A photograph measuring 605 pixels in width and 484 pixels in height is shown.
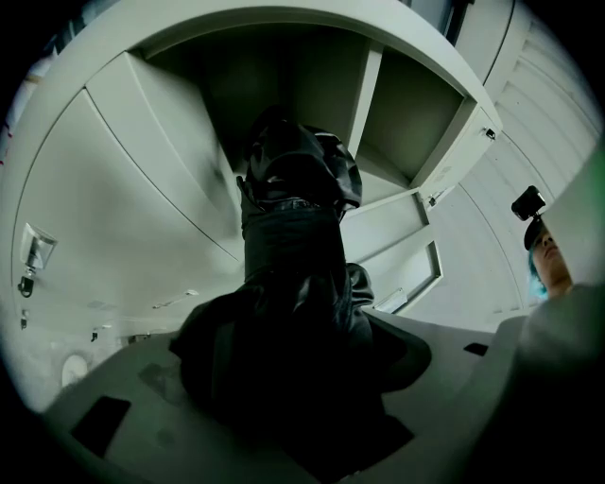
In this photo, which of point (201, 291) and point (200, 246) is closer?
point (200, 246)

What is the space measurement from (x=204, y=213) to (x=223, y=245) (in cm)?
6.4

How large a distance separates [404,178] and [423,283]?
0.913 ft

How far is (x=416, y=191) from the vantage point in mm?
289

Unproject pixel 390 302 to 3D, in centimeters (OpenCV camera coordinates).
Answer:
(19.0, 13.4, 26.9)

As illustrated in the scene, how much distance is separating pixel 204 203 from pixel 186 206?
1.6 centimetres

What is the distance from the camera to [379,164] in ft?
1.13

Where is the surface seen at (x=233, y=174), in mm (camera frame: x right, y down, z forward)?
(-179, -173, 325)

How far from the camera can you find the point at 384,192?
30.5cm

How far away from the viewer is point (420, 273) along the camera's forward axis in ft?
0.95

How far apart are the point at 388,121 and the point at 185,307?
2.441 feet

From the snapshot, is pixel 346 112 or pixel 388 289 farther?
pixel 388 289

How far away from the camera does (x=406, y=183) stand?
1.018 feet

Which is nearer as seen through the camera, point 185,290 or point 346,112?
point 346,112

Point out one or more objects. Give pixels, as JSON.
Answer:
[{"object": "umbrella", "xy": [295, 236]}]

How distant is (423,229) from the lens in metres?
0.29

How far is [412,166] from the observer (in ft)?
0.92

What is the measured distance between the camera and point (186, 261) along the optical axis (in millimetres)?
158
